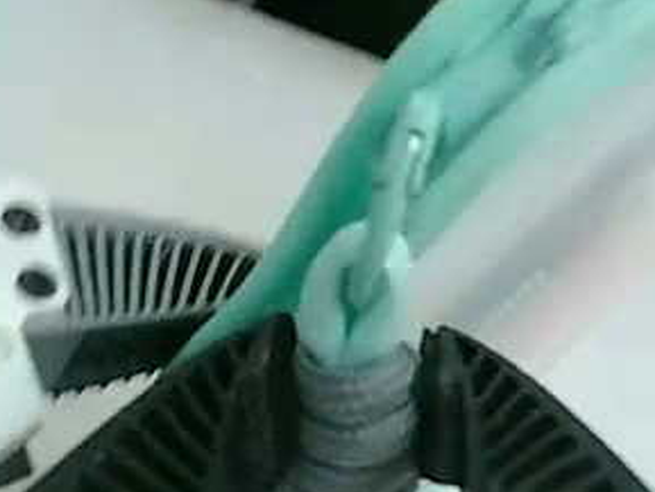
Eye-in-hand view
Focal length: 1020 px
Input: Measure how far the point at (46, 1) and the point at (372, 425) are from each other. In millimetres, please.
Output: Approximately 434 millimeters
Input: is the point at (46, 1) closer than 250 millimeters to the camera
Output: No
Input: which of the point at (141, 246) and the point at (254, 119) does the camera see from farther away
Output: The point at (254, 119)
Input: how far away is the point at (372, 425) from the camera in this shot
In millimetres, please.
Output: Approximately 125 millimeters
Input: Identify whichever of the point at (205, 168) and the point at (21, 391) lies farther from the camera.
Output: The point at (205, 168)
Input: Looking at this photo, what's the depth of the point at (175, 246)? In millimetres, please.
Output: Approximately 162 millimeters
